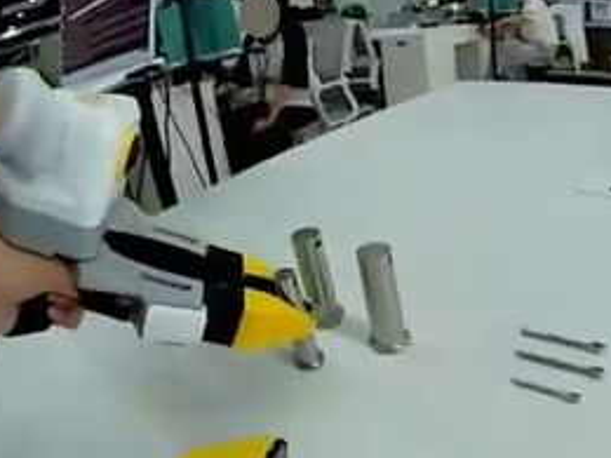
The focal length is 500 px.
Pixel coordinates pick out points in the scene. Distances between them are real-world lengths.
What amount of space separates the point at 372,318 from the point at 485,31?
401.2cm

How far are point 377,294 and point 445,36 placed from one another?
3.58 metres

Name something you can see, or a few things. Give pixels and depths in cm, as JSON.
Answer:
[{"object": "cotter pin group", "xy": [555, 362], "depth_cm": 23.9}]

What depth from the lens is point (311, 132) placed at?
2.45 meters

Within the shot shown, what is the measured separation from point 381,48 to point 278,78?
142.6 cm

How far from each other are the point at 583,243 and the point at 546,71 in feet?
13.55

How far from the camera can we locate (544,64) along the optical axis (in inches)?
146.35

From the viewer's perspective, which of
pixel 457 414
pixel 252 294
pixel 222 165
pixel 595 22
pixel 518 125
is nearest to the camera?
pixel 457 414

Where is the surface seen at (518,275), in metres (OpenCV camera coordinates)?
(0.149, 0.034, 0.326)

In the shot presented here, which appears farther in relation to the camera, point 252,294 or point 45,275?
point 252,294

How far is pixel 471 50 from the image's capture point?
3615 mm

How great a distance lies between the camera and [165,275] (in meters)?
0.24

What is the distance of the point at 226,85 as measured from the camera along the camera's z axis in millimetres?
2408

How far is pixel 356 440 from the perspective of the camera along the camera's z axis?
0.23 m

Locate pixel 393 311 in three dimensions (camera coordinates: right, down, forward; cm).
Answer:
(4.9, 4.7, 27.8)

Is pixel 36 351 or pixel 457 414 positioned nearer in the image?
pixel 457 414

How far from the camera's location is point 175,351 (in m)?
0.33

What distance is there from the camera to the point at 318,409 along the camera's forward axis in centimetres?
25.5
